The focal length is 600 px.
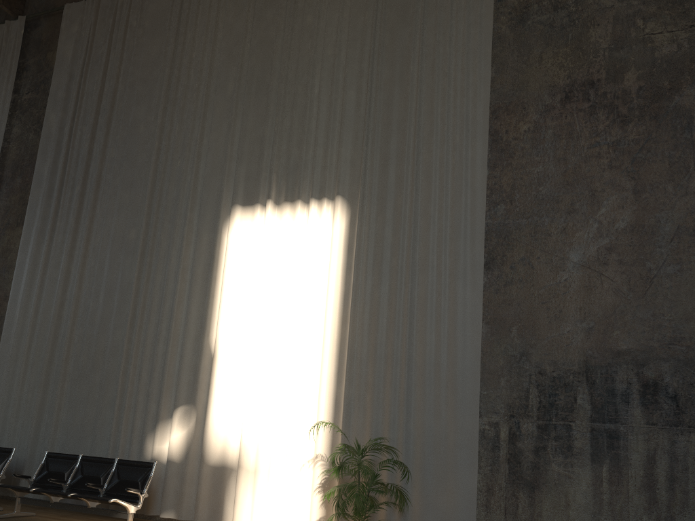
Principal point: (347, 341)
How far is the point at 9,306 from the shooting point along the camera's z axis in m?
9.77

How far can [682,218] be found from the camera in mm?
6457

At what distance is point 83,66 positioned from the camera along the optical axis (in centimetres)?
1026

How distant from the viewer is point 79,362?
29.6 ft

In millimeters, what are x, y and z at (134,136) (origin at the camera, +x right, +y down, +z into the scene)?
(-3391, -3270, 9506)

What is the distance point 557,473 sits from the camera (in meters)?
6.42

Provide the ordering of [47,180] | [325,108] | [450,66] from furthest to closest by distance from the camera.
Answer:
[47,180], [325,108], [450,66]

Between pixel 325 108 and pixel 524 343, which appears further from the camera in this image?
pixel 325 108

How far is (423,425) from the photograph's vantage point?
688 centimetres

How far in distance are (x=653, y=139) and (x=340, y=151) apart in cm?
378

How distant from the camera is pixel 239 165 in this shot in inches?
337

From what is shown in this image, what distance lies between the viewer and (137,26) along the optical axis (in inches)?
392

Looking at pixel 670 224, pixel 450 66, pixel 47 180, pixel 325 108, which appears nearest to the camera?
pixel 670 224

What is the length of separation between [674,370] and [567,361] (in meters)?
1.06

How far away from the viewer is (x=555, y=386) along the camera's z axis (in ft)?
21.7

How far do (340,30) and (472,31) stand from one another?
1.89 m

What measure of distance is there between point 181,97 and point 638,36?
6419mm

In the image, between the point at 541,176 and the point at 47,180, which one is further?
the point at 47,180

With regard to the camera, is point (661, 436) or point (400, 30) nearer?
point (661, 436)

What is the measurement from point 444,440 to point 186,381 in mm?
3649

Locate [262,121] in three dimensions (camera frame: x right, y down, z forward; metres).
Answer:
(-1.24, -3.19, 8.65)

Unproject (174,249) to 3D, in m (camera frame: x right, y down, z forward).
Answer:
(-2.53, -1.35, 8.75)

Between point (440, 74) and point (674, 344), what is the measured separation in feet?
14.4
